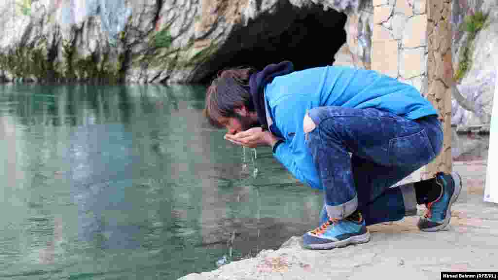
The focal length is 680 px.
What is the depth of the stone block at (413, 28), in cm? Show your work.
Endpoints: (414, 15), (414, 47)
Actual size ≈ 22.5 cm
Apparent size = 47 - 15 = 32 px
Depth = focal length · actual size / apparent size = 680 · 22.5 / 32 = 478.1 cm
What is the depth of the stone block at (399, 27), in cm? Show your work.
Endpoints: (398, 15), (398, 39)
Actual size ≈ 17.8 cm
Apparent size = 39 - 15 = 24 px
Depth = focal length · actual size / apparent size = 680 · 17.8 / 24 = 504.3 cm
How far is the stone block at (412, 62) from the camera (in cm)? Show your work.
Endpoints: (412, 48), (412, 76)
Actual size ≈ 20.2 cm
Apparent size = 76 - 48 = 28 px
Depth = focal length · actual size / apparent size = 680 · 20.2 / 28 = 490.6 cm
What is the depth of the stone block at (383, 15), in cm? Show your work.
Endpoints: (380, 5), (380, 24)
Actual size ≈ 15.2 cm
Apparent size = 24 - 5 = 19 px
Depth = focal length · actual size / apparent size = 680 · 15.2 / 19 = 544.0 cm
